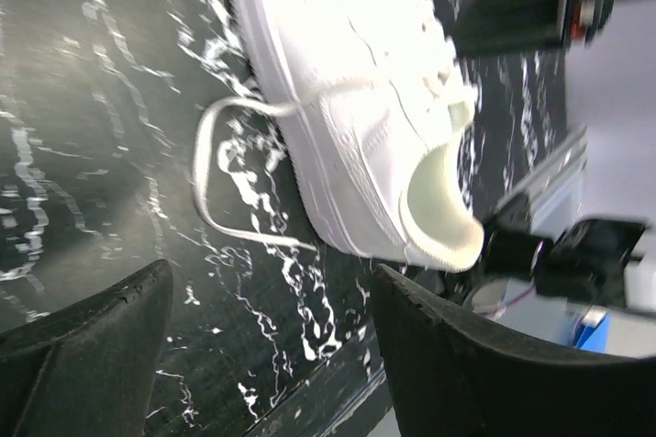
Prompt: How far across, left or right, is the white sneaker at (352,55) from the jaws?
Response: 4.7 cm to the right.

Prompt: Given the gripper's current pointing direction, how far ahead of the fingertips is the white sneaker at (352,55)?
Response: About 14.0 cm.

